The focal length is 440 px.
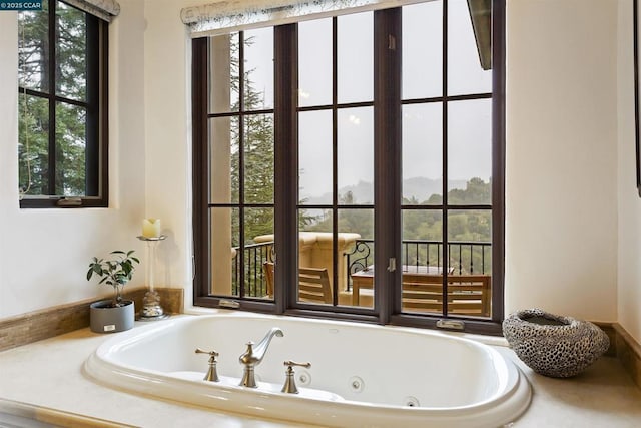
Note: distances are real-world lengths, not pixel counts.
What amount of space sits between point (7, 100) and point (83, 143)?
0.43 m

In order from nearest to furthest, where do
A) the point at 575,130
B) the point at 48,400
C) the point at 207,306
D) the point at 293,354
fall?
the point at 48,400 → the point at 575,130 → the point at 293,354 → the point at 207,306

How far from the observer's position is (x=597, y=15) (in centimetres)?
159

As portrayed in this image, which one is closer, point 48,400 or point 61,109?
point 48,400

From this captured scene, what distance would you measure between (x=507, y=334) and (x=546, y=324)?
0.20m

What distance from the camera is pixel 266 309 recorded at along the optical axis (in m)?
2.19

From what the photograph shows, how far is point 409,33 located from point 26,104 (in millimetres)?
1669

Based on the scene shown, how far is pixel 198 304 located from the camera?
2.34m

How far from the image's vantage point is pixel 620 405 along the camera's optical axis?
1193 millimetres

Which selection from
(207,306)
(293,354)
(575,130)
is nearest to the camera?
(575,130)

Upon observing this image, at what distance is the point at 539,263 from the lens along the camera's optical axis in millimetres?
1669

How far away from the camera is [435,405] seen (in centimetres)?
165

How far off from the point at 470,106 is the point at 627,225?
75cm

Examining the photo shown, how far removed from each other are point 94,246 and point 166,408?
1.17m

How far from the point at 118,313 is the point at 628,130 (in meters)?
2.08

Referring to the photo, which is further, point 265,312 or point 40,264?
point 265,312

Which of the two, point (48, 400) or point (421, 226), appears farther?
point (421, 226)

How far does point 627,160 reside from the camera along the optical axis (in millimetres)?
1448

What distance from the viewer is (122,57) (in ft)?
7.29

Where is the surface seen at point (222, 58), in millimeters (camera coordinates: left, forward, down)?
(532, 2383, -845)

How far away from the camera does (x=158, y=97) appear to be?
2332 mm

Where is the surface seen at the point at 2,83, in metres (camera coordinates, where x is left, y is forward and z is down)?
(1.22, 1.68, -0.50)

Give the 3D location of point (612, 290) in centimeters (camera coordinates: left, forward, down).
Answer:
(-106, 158, 28)
